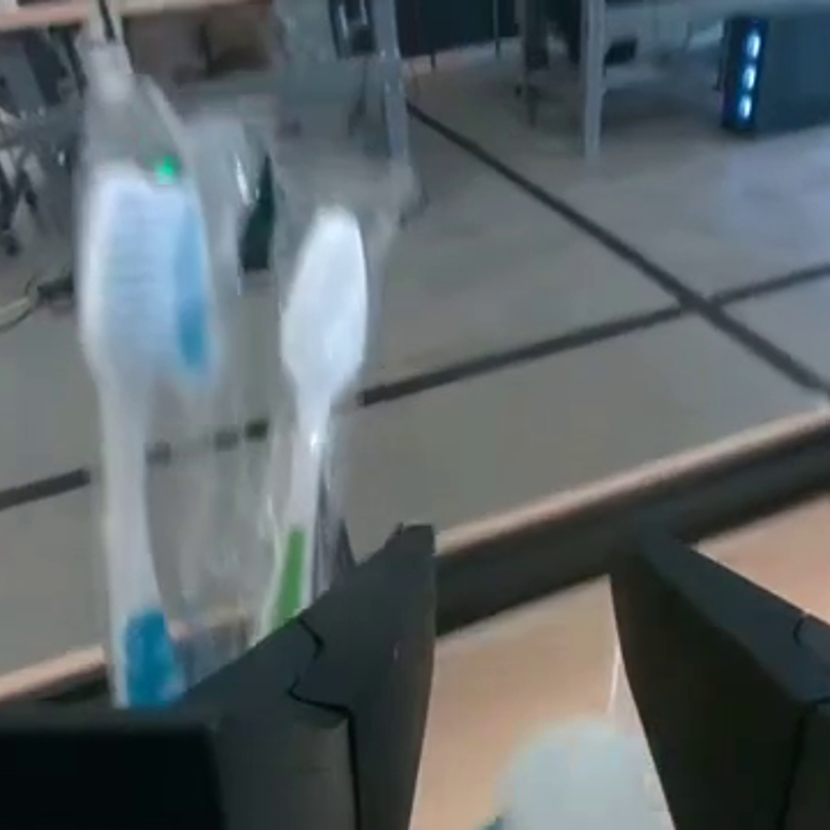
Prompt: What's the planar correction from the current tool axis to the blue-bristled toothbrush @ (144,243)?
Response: left by 0.05 m, then up by 0.04 m

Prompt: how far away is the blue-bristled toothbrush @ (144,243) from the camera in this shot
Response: ~0.10 m

